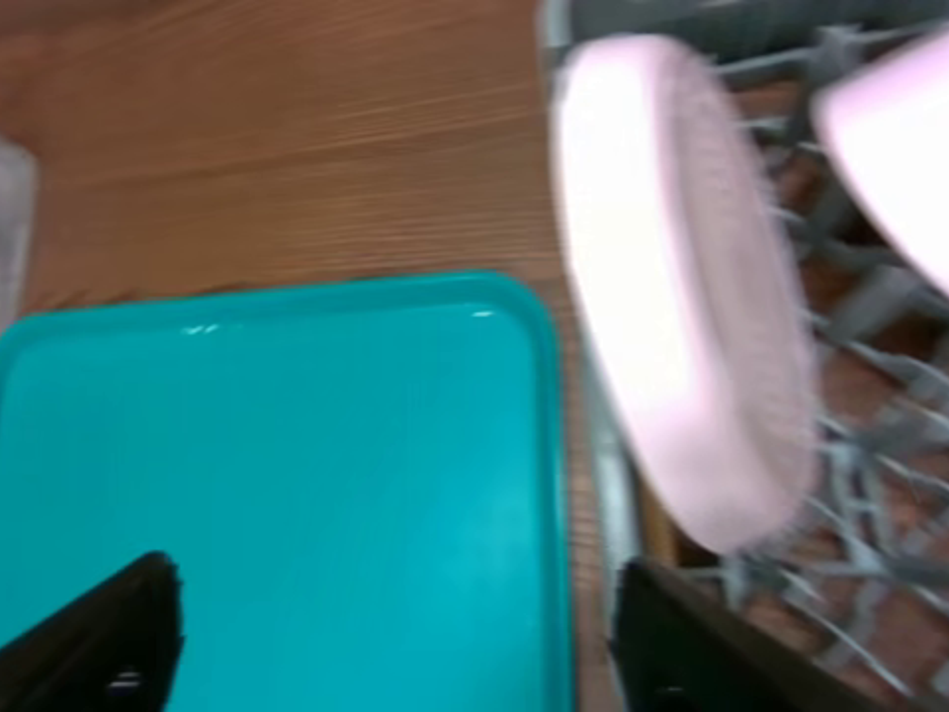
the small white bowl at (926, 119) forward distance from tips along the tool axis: 15 cm.
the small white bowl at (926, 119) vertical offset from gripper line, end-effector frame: Up by 5 cm.
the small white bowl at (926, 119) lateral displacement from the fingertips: Right by 18 cm.
